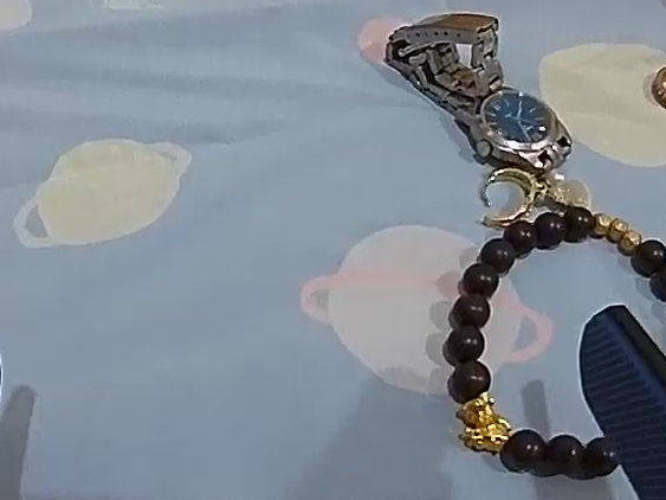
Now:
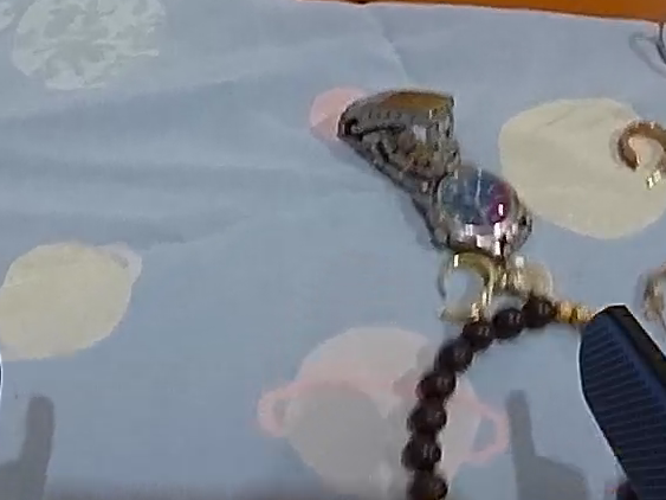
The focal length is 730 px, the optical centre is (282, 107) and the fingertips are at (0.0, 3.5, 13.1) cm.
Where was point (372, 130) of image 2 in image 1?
[419, 51]
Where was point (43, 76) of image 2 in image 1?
out of view
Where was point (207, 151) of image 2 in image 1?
[258, 65]
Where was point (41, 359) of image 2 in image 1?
[86, 245]
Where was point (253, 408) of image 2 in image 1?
[296, 294]
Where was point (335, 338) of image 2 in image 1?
[379, 234]
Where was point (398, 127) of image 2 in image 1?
[444, 47]
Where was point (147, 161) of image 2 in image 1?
[199, 72]
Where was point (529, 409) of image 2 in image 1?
[569, 314]
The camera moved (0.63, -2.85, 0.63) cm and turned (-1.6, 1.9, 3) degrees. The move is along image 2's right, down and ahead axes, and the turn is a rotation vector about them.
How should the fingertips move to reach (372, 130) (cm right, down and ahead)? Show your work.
Match in image 1: (419, 51)
Lens distortion: small
Without the rotation = (419, 51) rotated by (1.6, -1.9, -3) degrees = (391, 24)
Disparity in y = 24 − 130 = -106 px
Pixels from centre = 24 − 107 = -83 px
Depth = (focal length × move down − pixels from centre × move ahead) ÷ disparity = (730 × (-2.85) − (-83) × 0.63) ÷ (-106) = (-2080.5 − (-52.29)) ÷ (-106) = -2028.21 ÷ (-106) = 19.1 cm
Right of the camera = (x − centre x) × depth ÷ focal length = (372 − 282) × 19.1 ÷ 730 = 2.4 cm
Down from the camera = (y − centre y) × depth ÷ focal length = (130 − 107) × 19.1 ÷ 730 = 0.6 cm
From the fingertips = (right, down, depth) − fingertips = (2.4, 0.6, 19.1) − (0.0, 3.5, 13.1) = (2.4, -2.9, 6.0) cm
Would the fingertips close on that exact spot? no
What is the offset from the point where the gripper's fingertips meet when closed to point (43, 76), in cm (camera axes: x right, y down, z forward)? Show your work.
Match in image 1: out of view, so can't triangulate
Depth by eye ≈ 21.5 cm
Right of the camera ≈ -7.3 cm
Down from the camera ≈ -0.9 cm
From the fingertips = (right, down, depth) − fingertips = (-7.3, -0.9, 21.5) − (0.0, 3.5, 13.1) = (-7.3, -4.4, 8.4) cm
Would the fingertips close on that exact spot? no
